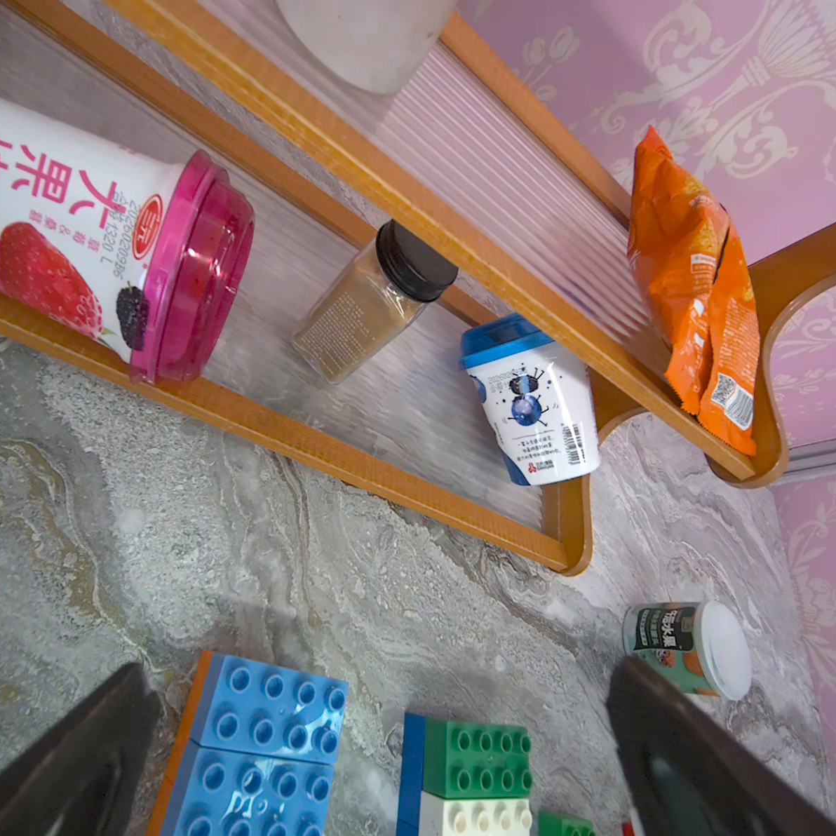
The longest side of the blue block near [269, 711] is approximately 6.5cm.
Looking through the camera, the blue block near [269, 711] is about 20.6cm away.
